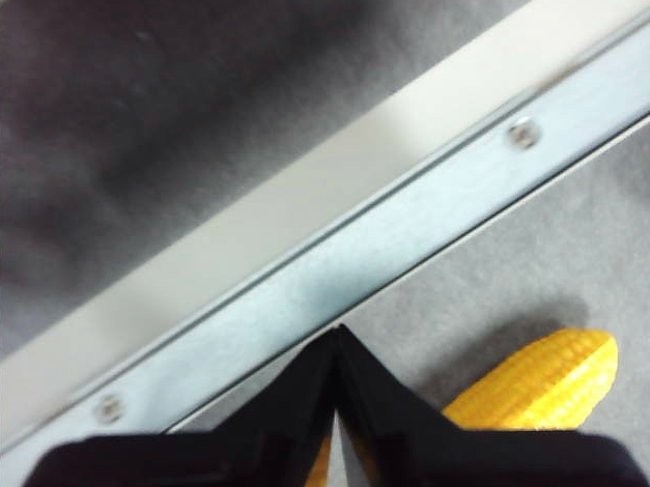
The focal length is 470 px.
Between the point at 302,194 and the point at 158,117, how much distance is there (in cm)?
8.4

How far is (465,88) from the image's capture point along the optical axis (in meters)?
0.155

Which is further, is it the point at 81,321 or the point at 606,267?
the point at 606,267

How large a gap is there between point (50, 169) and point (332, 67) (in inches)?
5.05

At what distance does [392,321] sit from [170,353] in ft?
0.365

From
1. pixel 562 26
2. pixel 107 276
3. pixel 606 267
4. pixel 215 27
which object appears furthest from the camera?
pixel 606 267

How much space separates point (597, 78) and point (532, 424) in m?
0.147

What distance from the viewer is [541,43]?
0.151 meters

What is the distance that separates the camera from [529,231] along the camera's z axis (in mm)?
230

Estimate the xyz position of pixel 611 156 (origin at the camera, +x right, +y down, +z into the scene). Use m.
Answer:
(0.137, -0.042, 0.225)

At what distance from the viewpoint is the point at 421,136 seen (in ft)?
0.514

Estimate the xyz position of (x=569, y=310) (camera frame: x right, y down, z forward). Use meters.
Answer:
(0.126, 0.035, 0.242)

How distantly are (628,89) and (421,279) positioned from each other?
11.6 cm

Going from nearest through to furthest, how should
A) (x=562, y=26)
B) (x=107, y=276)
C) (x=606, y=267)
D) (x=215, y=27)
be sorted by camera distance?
(x=562, y=26) < (x=215, y=27) < (x=107, y=276) < (x=606, y=267)

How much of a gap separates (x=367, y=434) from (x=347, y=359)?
0.093 feet

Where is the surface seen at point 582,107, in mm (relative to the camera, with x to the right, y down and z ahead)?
(83, -44, 151)

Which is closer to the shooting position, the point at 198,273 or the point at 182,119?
the point at 198,273

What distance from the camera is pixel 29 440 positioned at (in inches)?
6.62

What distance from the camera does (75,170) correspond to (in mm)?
206

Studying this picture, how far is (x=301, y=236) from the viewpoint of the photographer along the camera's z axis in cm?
16.2

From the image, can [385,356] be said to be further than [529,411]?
Yes

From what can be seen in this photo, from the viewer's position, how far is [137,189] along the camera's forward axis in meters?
0.209

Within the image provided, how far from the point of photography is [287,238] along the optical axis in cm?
16.3
